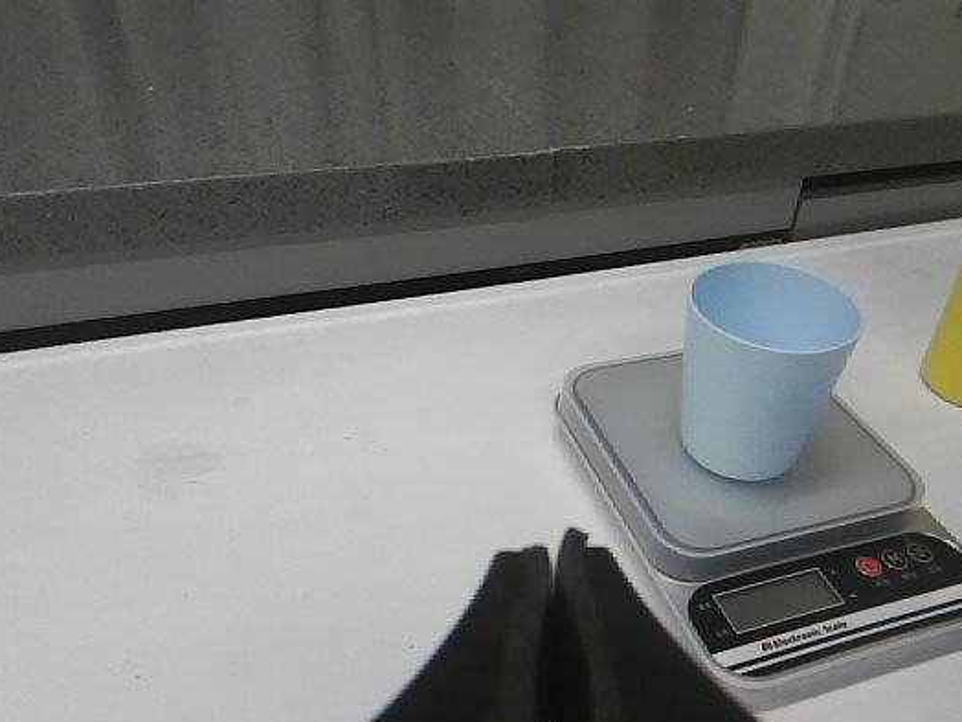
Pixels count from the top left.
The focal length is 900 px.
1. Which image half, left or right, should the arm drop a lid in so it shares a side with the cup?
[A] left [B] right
[B]
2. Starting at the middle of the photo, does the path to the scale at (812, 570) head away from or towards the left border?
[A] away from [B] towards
[A]
